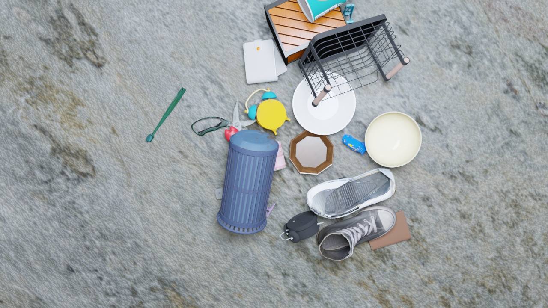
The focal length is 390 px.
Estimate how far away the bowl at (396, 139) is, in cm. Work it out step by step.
Edge pixels: (364, 139), (422, 139)
Physical span parallel to the image plane ≈ 15.9 cm
Span in pixels = 422 - 364 = 58 px
Distance from the camera = focal length * physical span / span in pixels = 390 * 15.9 / 58 = 106.9 cm
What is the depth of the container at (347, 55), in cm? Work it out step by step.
Edge pixels: (305, 79), (400, 45)
Physical span parallel to the image plane ≈ 25.4 cm
Span in pixels = sqrt((400 - 305)^2 + (79 - 45)^2) = 101 px
Distance from the camera = focal length * physical span / span in pixels = 390 * 25.4 / 101 = 98.1 cm
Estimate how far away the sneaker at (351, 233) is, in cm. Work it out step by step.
Edge pixels: (318, 249), (395, 214)
Physical span parallel to the image plane ≈ 23.2 cm
Span in pixels = sqrt((395 - 318)^2 + (249 - 214)^2) = 85 px
Distance from the camera = focal length * physical span / span in pixels = 390 * 23.2 / 85 = 106.4 cm
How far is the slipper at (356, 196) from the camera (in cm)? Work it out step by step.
Edge pixels: (308, 206), (395, 184)
Physical span parallel to the image plane ≈ 25.5 cm
Span in pixels = sqrt((395 - 308)^2 + (206 - 184)^2) = 90 px
Distance from the camera = focal length * physical span / span in pixels = 390 * 25.5 / 90 = 110.5 cm
